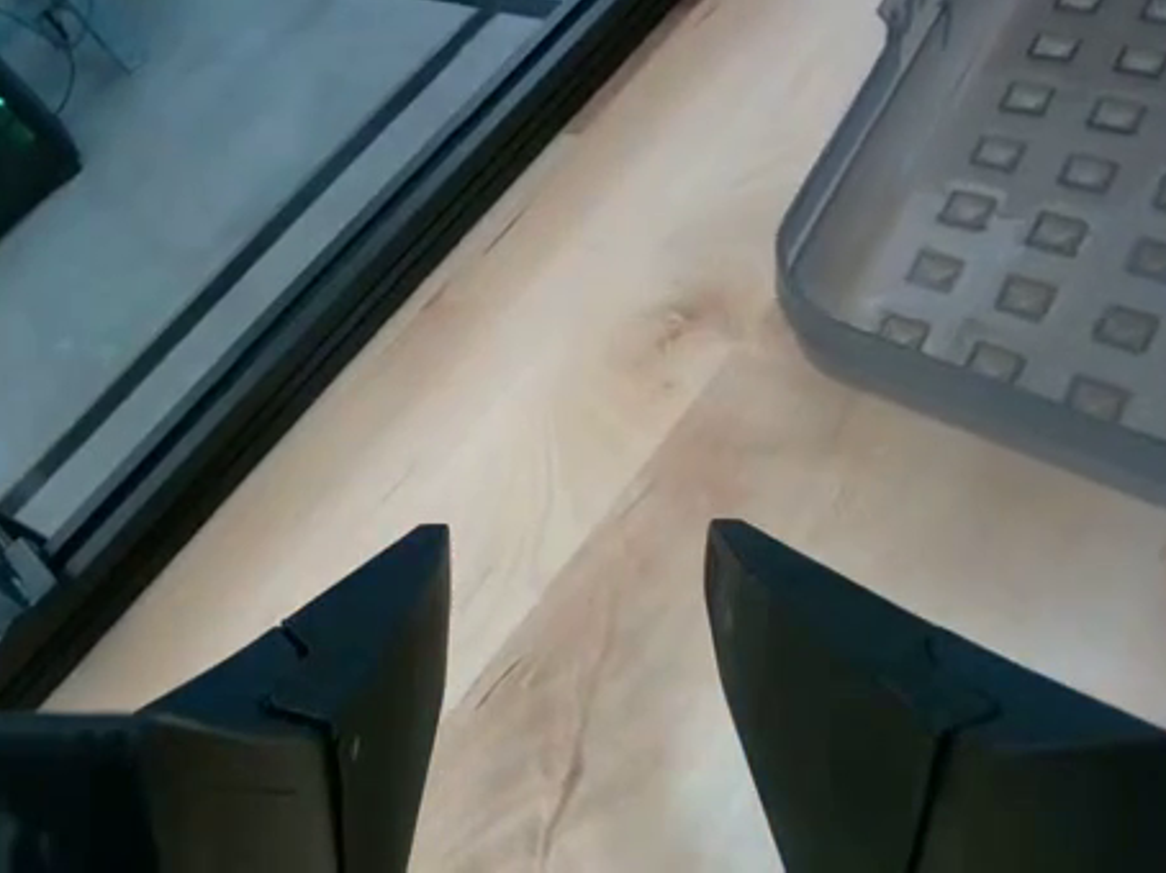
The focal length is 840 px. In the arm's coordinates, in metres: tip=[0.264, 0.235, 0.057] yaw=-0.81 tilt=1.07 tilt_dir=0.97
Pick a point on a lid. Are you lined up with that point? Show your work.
Lid: at (1118, 232)
Spot straight below the gripper: (675, 717)
Error right in the picture ≈ 0.104 m
Error up in the picture ≈ 0.082 m
Picture right, in the arm's axes = (cos(yaw), sin(yaw)) = (cos(-0.81), sin(-0.81)) = (0.689, -0.724)
Picture up, in the arm's axes = (-sin(yaw), cos(yaw)) = (0.724, 0.689)
Move = error right × picture right + error up × picture up = 0.104 × (0.689, -0.724) + 0.082 × (0.724, 0.689) = (0.131, -0.019) m
Target = tip + move = (0.264, 0.235) + (0.131, -0.019) = (0.395, 0.216) m
Distance to move = √(0.131² + (-0.019)²) = 0.132 m
Lined up (within 0.02 m)? 0.132 ≥ 0.02, so no
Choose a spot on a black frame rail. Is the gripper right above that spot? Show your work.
Black frame rail: at (322, 335)
Spot straight below the gripper: (675, 717)
Error right in the picture ≈ -0.080 m
Error up in the picture ≈ 0.108 m
Picture right, in the arm's axes = (cos(yaw), sin(yaw)) = (cos(-0.81), sin(-0.81)) = (0.689, -0.724)
Picture up, in the arm's axes = (-sin(yaw), cos(yaw)) = (0.724, 0.689)
Move = error right × picture right + error up × picture up = -0.080 × (0.689, -0.724) + 0.108 × (0.724, 0.689) = (0.023, 0.132) m
Target = tip + move = (0.264, 0.235) + (0.023, 0.132) = (0.287, 0.367) m
Distance to move = √(0.023² + 0.132²) = 0.134 m
Lined up (within 0.02 m)? 0.134 ≥ 0.02, so no
